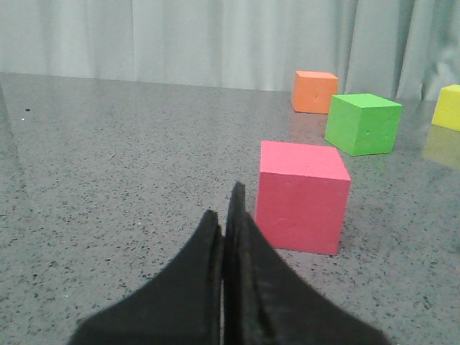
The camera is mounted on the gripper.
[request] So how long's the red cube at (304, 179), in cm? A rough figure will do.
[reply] 8cm
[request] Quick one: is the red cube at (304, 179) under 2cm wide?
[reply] No
